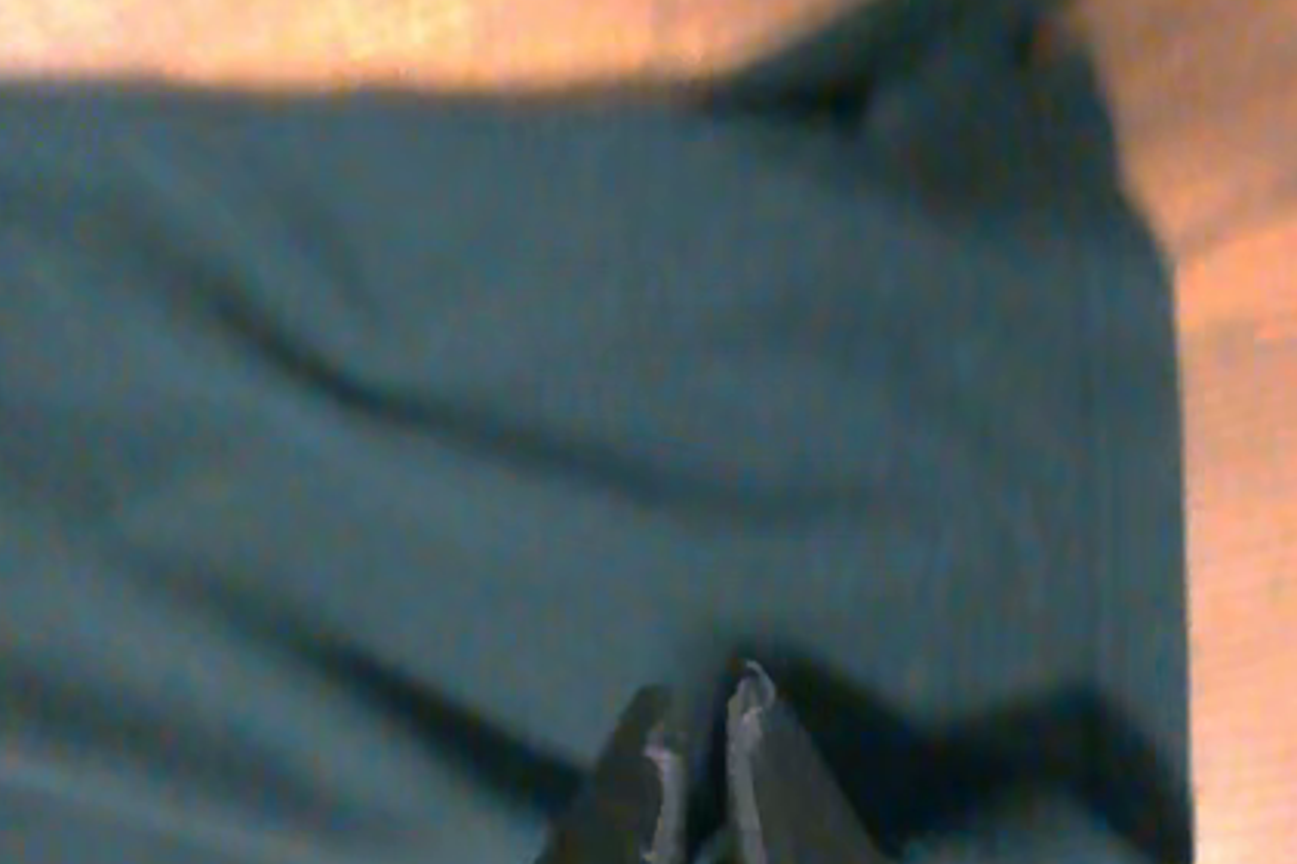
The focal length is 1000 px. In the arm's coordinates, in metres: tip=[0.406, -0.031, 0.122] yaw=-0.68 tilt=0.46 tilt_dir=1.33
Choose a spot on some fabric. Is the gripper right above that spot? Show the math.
Fabric: pixel (321, 428)
Where the gripper would land: (827, 540)
Error right in the image ≈ -0.125 m
Error up in the image ≈ 0.022 m
Image right, in the arm's axes = (cos(yaw), sin(yaw)) = (cos(-0.68), sin(-0.68)) = (0.778, -0.629)
Image up, in the arm's axes = (-sin(yaw), cos(yaw)) = (0.629, 0.778)
Move = error right * image right + error up * image up = -0.125 * (0.778, -0.629) + 0.022 * (0.629, 0.778) = (-0.083, 0.096) m
Goal = tip + move = (0.406, -0.031) + (-0.083, 0.096) = (0.323, 0.065) m
Length of the move = sqrt((-0.083)^2 + 0.096^2) = 0.127 m
Lined up (within 0.02 m)? 0.127 >= 0.02, so no
